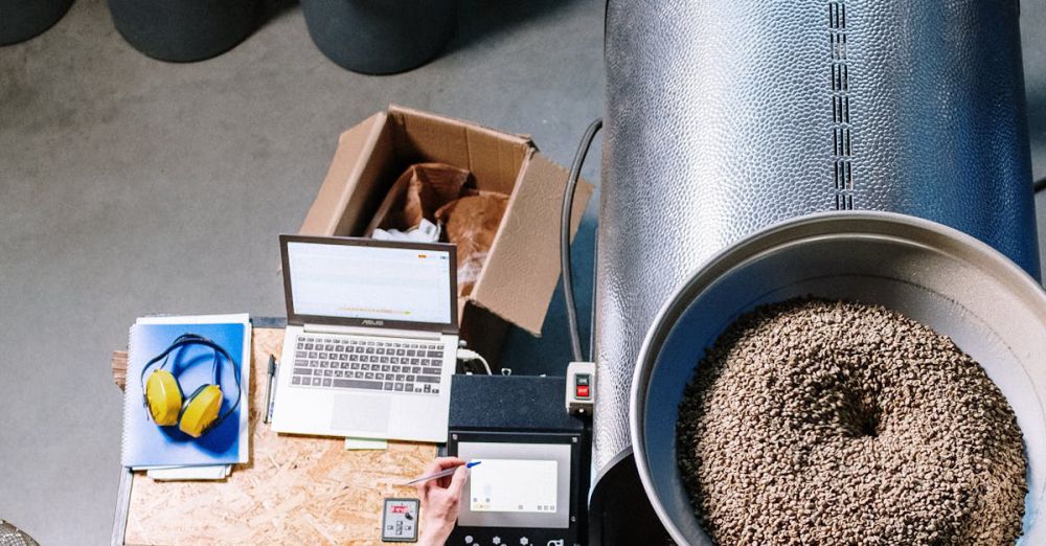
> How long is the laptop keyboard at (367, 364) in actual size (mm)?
275 millimetres
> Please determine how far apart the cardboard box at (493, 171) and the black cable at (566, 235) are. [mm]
446 millimetres
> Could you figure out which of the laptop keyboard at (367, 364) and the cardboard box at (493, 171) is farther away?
the cardboard box
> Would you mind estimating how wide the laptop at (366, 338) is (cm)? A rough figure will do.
32 centimetres
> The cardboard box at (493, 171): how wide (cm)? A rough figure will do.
43 centimetres
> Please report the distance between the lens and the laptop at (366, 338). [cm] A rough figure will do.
282 centimetres
